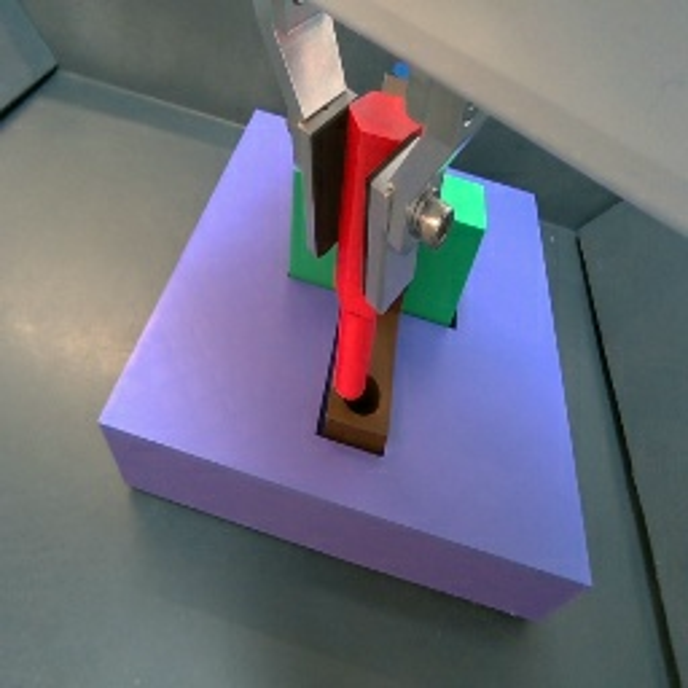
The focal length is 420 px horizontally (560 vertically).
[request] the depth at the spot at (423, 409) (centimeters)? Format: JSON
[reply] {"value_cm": 21.7}
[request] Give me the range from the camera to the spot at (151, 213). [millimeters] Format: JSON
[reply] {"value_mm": 339}
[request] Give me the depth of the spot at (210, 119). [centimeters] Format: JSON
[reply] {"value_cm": 41.5}
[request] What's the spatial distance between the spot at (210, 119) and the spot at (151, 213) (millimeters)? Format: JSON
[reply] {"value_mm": 119}
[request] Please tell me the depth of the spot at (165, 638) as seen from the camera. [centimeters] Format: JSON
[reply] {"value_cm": 19.9}
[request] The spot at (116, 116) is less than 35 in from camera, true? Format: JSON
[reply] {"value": true}
